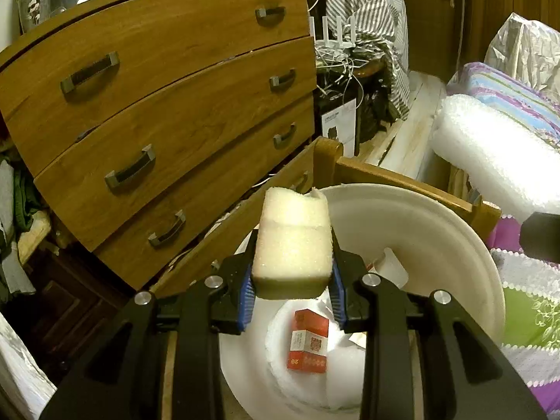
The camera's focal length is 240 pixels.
(1) To grasp the foam block, what opening width is needed, in cm? Round it.
Solution: About 3 cm, judging by the image.
(2) Given the foam block and the white bin, return the one closer to the camera.
Solution: The foam block.
(3) Give the 3D distance separating the white bin at x=427, y=233 and the foam block at x=293, y=247. In cm, please. Round it.
Solution: About 20 cm, straight-line.
